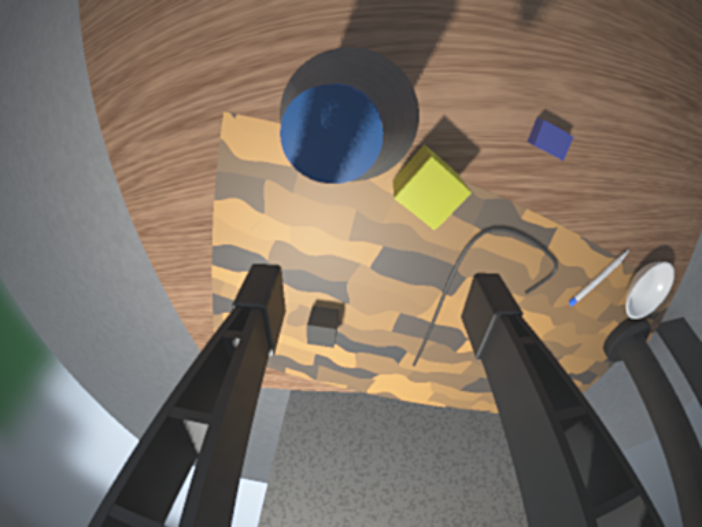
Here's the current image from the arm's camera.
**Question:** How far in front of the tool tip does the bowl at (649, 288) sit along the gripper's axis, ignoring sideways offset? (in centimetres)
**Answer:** 14.9 centimeters

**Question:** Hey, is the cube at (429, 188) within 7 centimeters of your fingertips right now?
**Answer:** nope

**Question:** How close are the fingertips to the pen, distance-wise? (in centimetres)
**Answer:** 34.1 centimeters

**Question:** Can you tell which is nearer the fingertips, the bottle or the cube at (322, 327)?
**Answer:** the bottle

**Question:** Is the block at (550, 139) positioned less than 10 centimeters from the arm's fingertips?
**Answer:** nope

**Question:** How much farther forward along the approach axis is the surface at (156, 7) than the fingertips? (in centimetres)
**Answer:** 19.1 centimeters

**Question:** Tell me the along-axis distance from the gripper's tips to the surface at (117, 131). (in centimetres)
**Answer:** 20.1 centimeters

